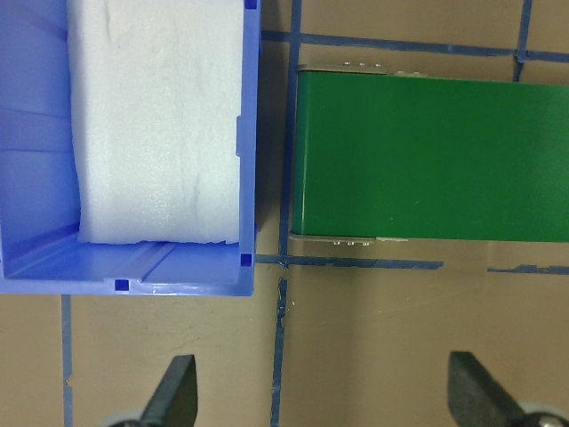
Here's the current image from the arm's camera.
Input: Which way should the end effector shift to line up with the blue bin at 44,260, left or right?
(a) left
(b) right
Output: a
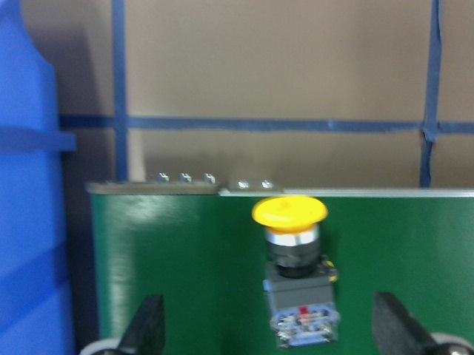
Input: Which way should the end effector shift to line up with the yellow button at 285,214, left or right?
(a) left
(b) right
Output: b
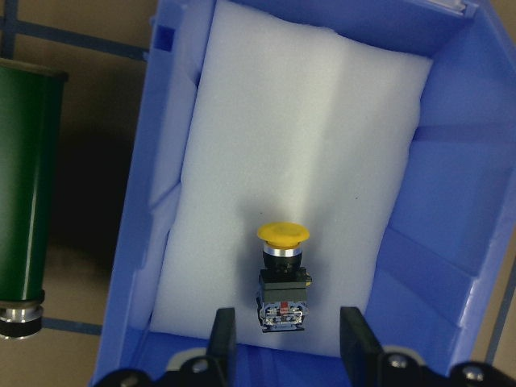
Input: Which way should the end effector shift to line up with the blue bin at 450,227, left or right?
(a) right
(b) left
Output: a
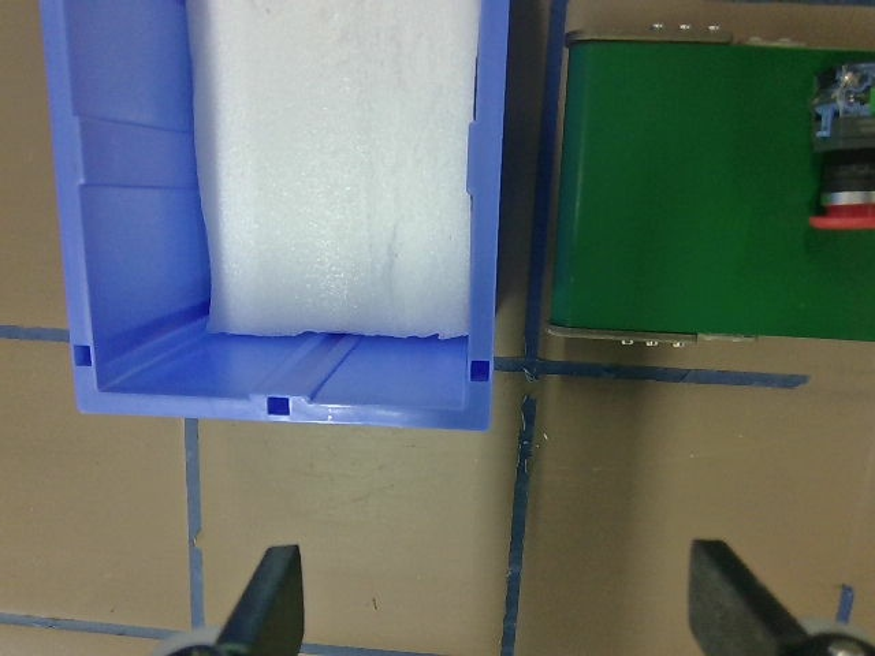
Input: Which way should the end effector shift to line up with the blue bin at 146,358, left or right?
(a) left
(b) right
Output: a
